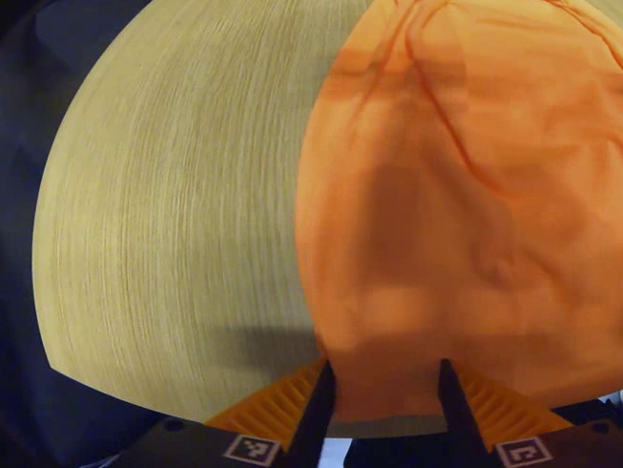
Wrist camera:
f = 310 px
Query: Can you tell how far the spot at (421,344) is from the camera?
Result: 13.6 cm
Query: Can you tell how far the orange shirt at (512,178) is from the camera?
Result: 13.7 cm
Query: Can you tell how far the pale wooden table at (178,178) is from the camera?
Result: 19.8 cm
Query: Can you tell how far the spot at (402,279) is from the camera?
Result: 14.6 cm
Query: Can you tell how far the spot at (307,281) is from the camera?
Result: 16.1 cm
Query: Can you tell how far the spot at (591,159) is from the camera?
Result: 12.3 cm
